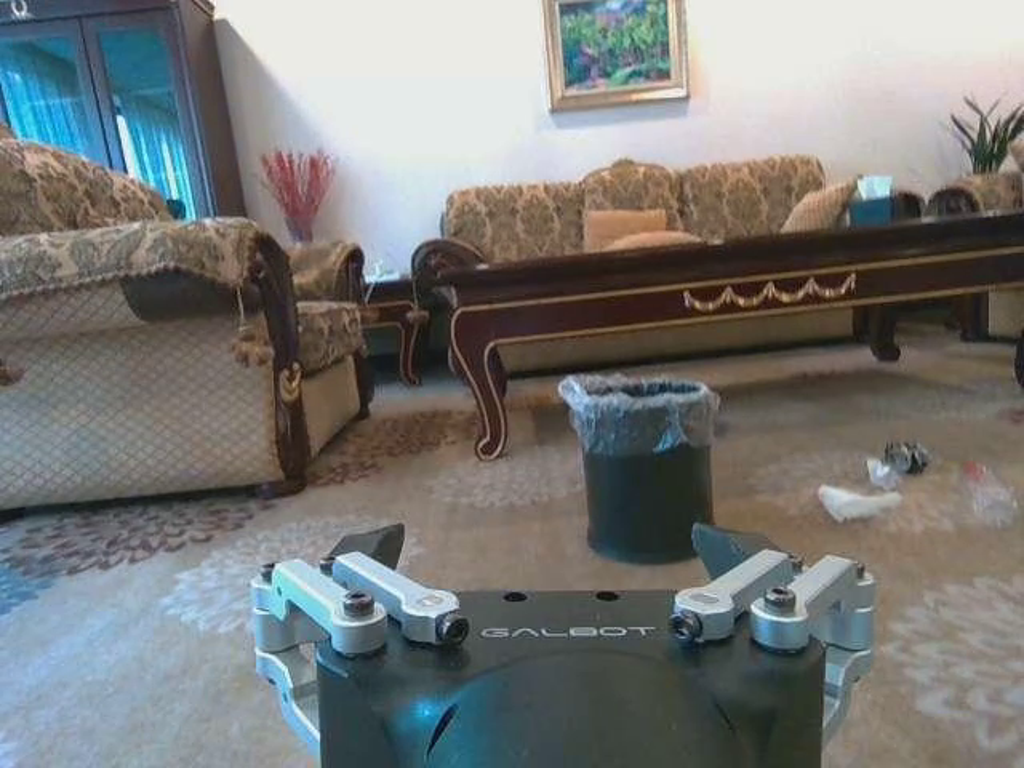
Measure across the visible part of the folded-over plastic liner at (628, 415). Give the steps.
Real size ≈ 22.9 cm
Opposite edges: (572, 415), (714, 415)
Apparent size = 714 - 572 = 142 px
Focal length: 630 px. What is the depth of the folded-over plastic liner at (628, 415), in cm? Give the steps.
Depth = focal length · real size / apparent size = 630 · 22.9 / 142 = 101.6 cm
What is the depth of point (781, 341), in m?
2.906
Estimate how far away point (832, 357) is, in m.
2.646
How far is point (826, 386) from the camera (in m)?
2.129
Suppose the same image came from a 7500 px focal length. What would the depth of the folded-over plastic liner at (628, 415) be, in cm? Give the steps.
Depth = focal length · real size / apparent size = 7500 · 22.9 / 142 = 1209.5 cm
